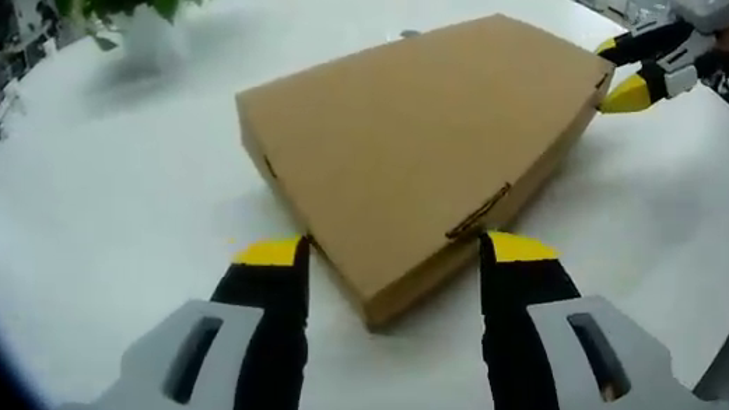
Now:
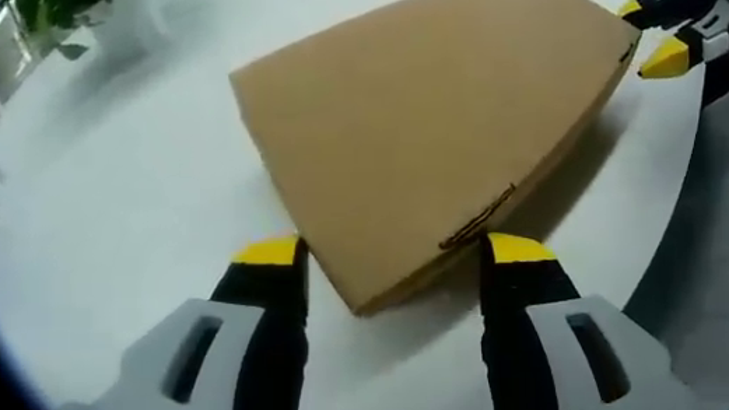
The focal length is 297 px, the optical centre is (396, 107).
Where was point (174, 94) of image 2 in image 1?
[149, 124]
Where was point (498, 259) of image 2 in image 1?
on the gripper
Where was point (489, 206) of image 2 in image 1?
on the gripper
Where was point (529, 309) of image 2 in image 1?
on the gripper
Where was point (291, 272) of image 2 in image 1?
on the gripper
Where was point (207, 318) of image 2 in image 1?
on the gripper
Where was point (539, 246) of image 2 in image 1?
on the gripper
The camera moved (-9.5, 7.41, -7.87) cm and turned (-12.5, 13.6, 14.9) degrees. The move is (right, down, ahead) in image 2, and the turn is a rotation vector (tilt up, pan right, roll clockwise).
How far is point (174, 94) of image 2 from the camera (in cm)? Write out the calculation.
Same point in image 1: (149, 124)
Lens distortion: too large to triangulate
Depth ≈ 28.8 cm
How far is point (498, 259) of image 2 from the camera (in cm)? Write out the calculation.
Same point in image 1: it moves with the camera, so can't triangulate
Depth ≈ 8.6 cm
